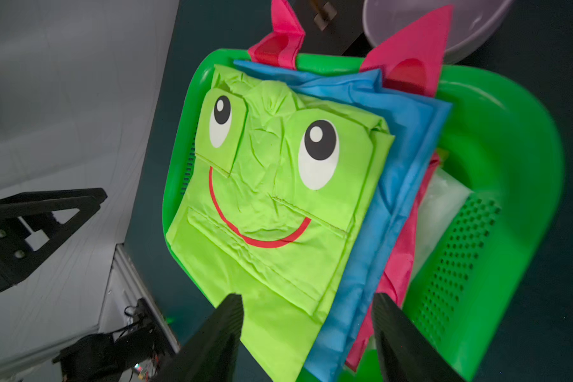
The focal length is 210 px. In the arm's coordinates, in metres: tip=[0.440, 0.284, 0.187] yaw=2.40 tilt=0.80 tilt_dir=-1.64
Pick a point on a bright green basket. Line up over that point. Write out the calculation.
Bright green basket: at (500, 138)
Going straight down, the gripper lands at: (358, 271)
Offset right in the picture: about 0.092 m
Offset up in the picture: about 0.087 m
Picture right, in the arm's axes = (cos(yaw), sin(yaw)) = (cos(2.40), sin(2.40)) = (-0.737, 0.675)
Picture up, in the arm's axes = (-sin(yaw), cos(yaw)) = (-0.675, -0.737)
Move = offset right * picture right + offset up * picture up = 0.092 * (-0.737, 0.675) + 0.087 * (-0.675, -0.737) = (-0.127, -0.002) m
Target = tip + move = (0.440, 0.284) + (-0.127, -0.002) = (0.313, 0.282) m
Distance to move = sqrt((-0.127)^2 + (-0.002)^2) = 0.127 m
Lined up before moving (within 0.02 m)? 0.127 >= 0.02, so no
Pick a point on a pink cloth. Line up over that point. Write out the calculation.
Pink cloth: at (398, 269)
Going straight down, the gripper lands at: (358, 271)
Offset right in the picture: about 0.024 m
Offset up in the picture: about -0.001 m
Picture right, in the arm's axes = (cos(yaw), sin(yaw)) = (cos(2.40), sin(2.40)) = (-0.737, 0.675)
Picture up, in the arm's axes = (-sin(yaw), cos(yaw)) = (-0.675, -0.737)
Move = offset right * picture right + offset up * picture up = 0.024 * (-0.737, 0.675) + (-0.001) * (-0.675, -0.737) = (-0.017, 0.017) m
Target = tip + move = (0.440, 0.284) + (-0.017, 0.017) = (0.423, 0.301) m
Distance to move = sqrt((-0.017)^2 + 0.017^2) = 0.024 m
Lined up before moving (within 0.02 m)? 0.024 >= 0.02, so no
